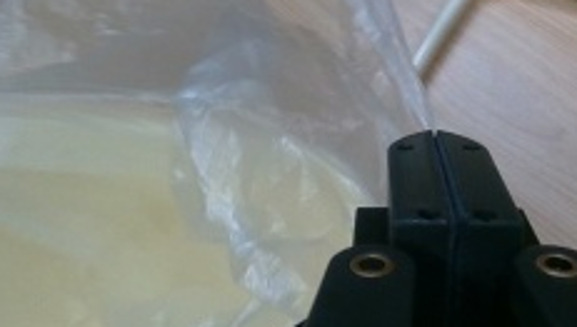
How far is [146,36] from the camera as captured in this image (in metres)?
0.327

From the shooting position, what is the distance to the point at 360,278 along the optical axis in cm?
7.1

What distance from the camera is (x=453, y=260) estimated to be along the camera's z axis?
0.079 meters

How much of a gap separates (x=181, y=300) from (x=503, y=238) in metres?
0.219

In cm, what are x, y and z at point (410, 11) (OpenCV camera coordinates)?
(6.9, -8.6, 29.8)

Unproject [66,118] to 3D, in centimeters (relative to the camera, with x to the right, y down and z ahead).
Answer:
(-11.7, -2.4, 31.5)

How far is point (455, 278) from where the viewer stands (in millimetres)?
80

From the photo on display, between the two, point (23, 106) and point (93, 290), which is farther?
point (23, 106)

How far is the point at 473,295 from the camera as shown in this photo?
79 mm

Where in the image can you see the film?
(161,43)

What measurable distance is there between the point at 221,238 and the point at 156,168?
5.5 cm

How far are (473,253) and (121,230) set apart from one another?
245mm

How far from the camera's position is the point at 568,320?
58mm

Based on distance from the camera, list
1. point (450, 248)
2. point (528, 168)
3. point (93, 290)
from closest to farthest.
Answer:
point (450, 248) < point (528, 168) < point (93, 290)

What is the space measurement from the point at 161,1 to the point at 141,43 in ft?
0.102

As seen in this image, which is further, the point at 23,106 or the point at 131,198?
the point at 23,106

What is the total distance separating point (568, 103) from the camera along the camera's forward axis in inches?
9.98

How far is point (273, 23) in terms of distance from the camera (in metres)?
0.321
